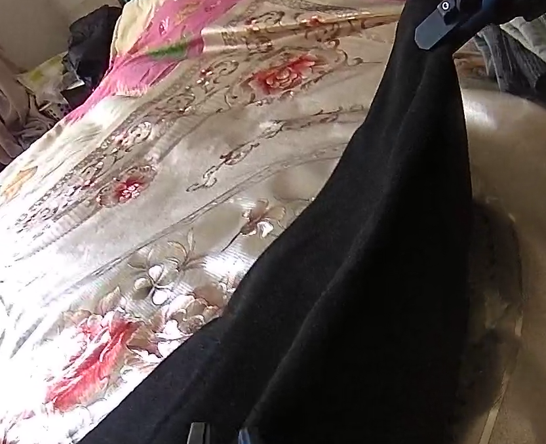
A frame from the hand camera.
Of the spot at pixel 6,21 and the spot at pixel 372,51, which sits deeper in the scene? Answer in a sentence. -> When the spot at pixel 6,21 and the spot at pixel 372,51 are compared by camera distance, the farther is the spot at pixel 6,21.
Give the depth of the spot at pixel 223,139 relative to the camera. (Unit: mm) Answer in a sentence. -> The camera sees the spot at pixel 223,139 at a depth of 587 mm.
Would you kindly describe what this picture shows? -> A gripper at the upper right holds up part of a piece of black fabric over a cream bedspread patterned with flowers.
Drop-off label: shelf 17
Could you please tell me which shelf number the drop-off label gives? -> Shelf 17
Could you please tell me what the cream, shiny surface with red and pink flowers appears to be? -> A floral bedspread
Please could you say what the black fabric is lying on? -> The black fabric is partly on the cream floral bedspread.
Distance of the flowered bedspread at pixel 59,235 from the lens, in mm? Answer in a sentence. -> The flowered bedspread at pixel 59,235 lies at roughly 551 mm from the camera.
